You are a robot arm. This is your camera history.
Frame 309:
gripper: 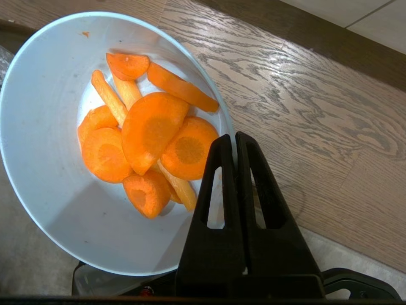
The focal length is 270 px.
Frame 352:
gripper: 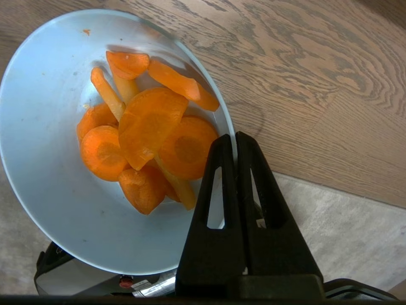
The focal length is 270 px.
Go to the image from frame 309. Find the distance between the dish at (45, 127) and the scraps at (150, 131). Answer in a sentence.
The vector from the dish at (45, 127) to the scraps at (150, 131) has a length of 0.061 m.

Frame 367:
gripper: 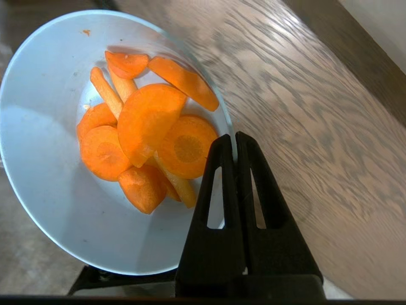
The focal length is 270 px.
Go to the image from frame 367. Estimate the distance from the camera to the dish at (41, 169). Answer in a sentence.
The depth of the dish at (41, 169) is 0.158 m.

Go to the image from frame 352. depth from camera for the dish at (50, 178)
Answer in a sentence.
The image puts the dish at (50, 178) at a depth of 0.157 m.

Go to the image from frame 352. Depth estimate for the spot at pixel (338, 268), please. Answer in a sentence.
The spot at pixel (338, 268) lies at roughly 1.071 m from the camera.

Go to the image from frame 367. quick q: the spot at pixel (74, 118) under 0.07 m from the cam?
No

